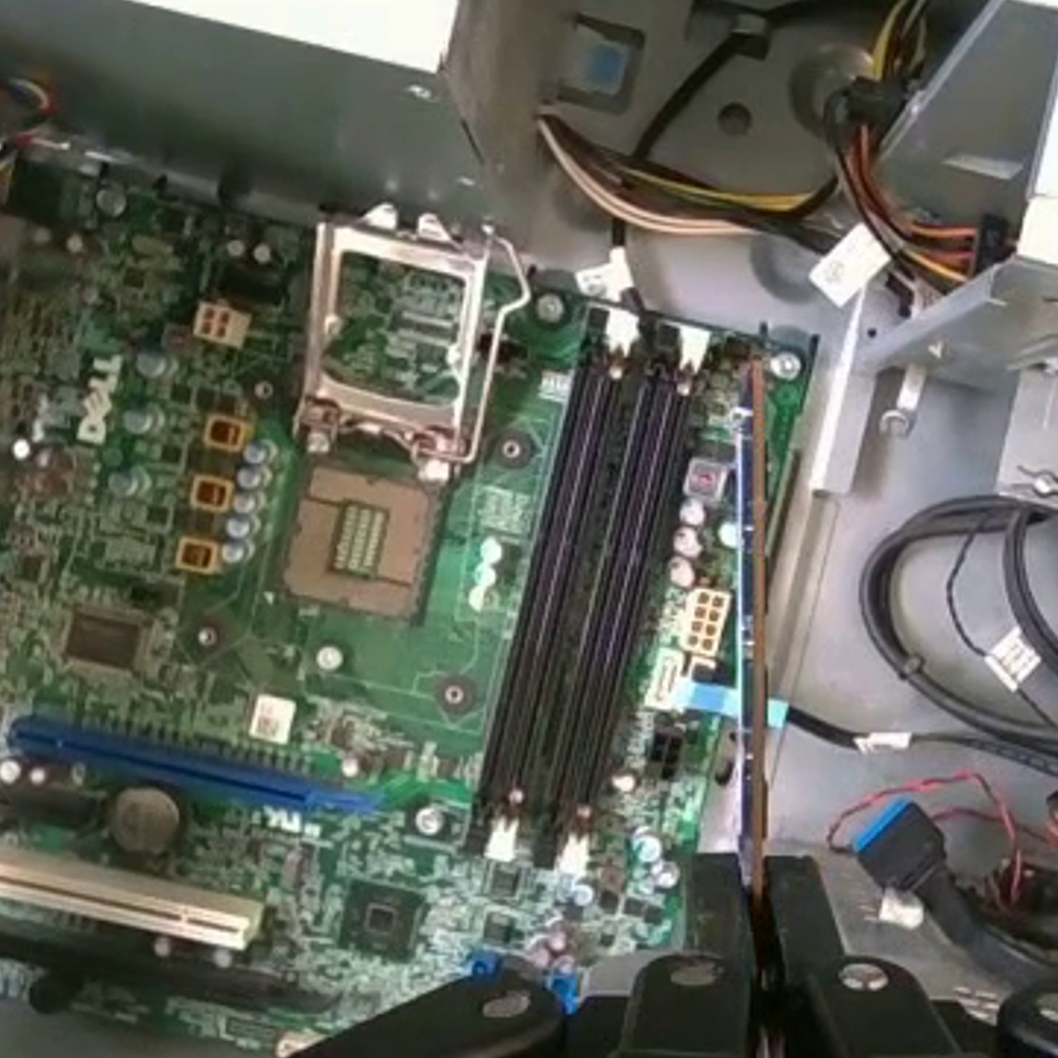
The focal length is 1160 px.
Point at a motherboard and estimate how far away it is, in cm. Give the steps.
Location: (335, 611)
Edge pixels: (243, 1046), (418, 229)
Size in the image = sqrt((418 - 243)^2 + (1046 - 229)^2) = 836 px
Real size ≈ 24.9 cm
Distance = focal length * real size / size in the image = 1160 * 24.9 / 836 = 34.6 cm
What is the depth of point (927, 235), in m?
0.326
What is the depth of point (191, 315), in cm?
34.1
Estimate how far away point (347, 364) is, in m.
0.343
